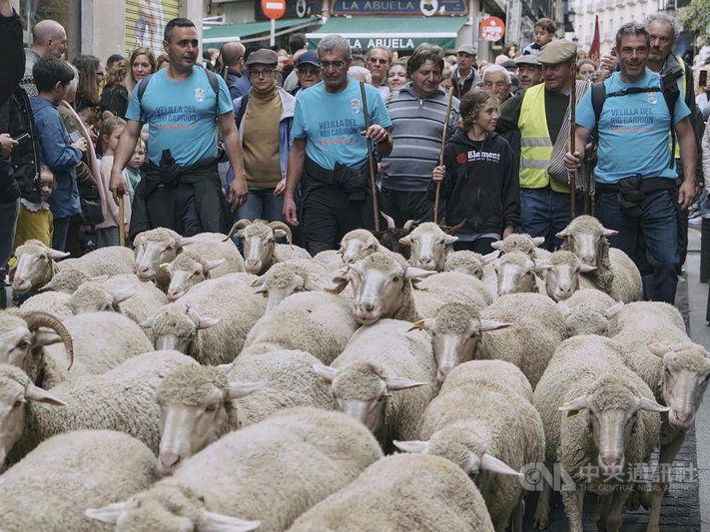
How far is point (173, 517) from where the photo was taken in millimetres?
3101

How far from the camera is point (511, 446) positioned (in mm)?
4577

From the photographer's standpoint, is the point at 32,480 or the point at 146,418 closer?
the point at 32,480

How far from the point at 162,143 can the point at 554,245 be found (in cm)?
356

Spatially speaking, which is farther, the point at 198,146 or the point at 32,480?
the point at 198,146

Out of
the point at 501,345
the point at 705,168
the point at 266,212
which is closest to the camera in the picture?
the point at 501,345

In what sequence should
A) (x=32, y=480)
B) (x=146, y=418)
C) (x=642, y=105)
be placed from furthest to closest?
(x=642, y=105)
(x=146, y=418)
(x=32, y=480)

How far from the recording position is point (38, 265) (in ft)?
24.8

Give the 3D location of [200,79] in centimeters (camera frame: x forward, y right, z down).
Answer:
(838, -125, -151)

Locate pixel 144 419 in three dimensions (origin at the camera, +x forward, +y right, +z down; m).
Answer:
(4.56, -0.92, 0.67)

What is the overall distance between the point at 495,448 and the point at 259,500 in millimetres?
1229

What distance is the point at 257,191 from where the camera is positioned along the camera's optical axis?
31.5 ft

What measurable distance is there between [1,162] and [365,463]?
14.6ft

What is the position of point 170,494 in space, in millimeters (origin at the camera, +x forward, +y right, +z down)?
(3212, -571, 707)

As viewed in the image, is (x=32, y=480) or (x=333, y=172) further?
(x=333, y=172)

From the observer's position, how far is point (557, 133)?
894 centimetres

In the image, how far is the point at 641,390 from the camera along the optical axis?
208 inches

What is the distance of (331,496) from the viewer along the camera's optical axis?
3.57 metres

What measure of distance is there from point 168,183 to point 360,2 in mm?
27762

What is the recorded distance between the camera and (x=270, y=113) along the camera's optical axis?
963 cm

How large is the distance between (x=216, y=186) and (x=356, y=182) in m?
1.18

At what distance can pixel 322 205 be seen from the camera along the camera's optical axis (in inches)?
337

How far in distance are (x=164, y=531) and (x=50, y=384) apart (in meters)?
2.21
